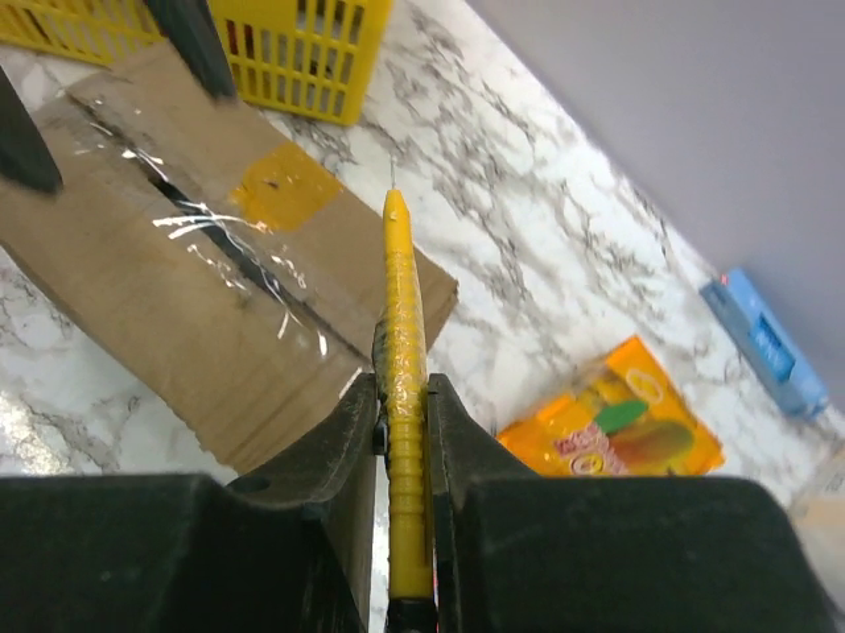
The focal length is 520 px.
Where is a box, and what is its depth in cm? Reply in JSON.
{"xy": [244, 322], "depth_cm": 27.1}
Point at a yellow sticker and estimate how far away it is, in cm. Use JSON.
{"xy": [285, 185], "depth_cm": 31.0}
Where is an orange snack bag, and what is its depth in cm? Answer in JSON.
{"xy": [623, 422], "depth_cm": 41.6}
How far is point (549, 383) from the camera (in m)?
0.503
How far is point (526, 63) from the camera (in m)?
0.679
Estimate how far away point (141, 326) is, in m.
0.259
